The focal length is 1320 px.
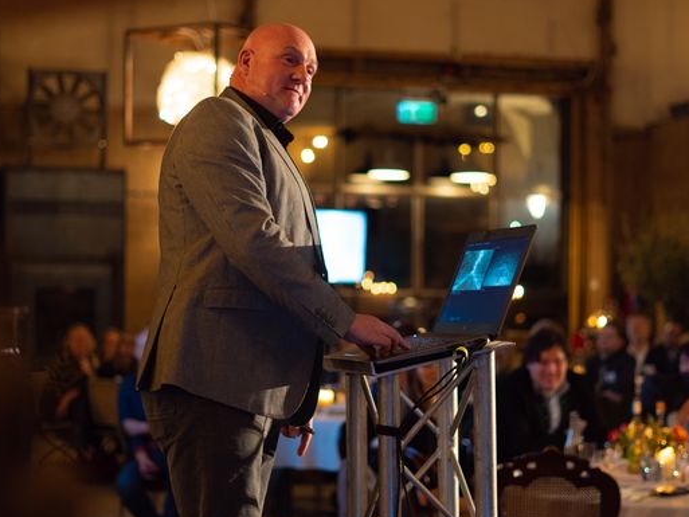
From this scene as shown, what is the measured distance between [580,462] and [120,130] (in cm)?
891

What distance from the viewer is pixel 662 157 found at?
44.4ft

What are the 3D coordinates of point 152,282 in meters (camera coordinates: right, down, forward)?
(-1.85, 0.23, 12.70)

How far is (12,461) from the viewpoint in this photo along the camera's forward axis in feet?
1.32

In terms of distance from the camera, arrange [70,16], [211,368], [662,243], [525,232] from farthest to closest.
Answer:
[662,243] → [525,232] → [211,368] → [70,16]

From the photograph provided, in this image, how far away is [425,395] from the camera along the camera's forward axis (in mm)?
2968

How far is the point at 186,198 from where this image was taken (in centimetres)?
248

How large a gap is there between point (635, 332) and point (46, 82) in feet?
18.2

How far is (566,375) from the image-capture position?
238 inches

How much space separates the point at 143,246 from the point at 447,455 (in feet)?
32.6

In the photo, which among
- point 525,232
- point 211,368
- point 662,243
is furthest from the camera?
point 662,243

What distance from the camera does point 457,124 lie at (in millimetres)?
13922

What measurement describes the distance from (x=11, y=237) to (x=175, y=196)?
2.07m

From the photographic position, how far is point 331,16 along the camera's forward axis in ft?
43.0

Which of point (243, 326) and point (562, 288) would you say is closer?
point (243, 326)

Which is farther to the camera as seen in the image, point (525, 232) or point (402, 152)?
point (402, 152)

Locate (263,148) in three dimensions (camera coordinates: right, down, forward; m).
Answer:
(-0.15, -0.21, 2.50)

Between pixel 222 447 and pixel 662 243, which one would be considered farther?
pixel 662 243

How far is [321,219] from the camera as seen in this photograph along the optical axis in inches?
478

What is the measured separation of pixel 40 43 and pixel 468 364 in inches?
98.8

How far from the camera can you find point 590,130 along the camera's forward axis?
14.1 m

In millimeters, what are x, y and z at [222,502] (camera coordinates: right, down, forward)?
(-219, 438, 2371)

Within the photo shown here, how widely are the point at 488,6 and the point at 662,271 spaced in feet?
11.0
